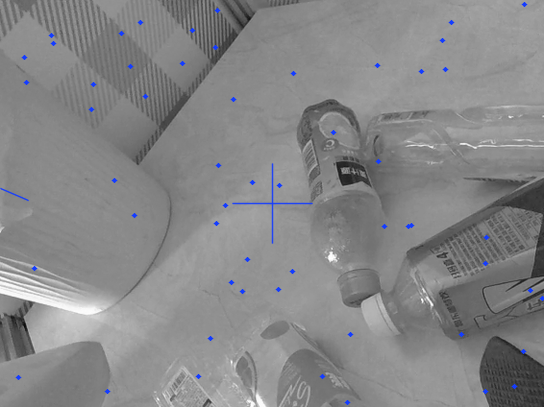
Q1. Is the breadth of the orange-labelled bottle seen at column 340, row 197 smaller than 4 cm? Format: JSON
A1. {"result": false}

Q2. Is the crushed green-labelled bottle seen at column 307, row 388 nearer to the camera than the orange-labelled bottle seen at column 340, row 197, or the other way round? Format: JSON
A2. {"result": "crushed green-labelled bottle"}

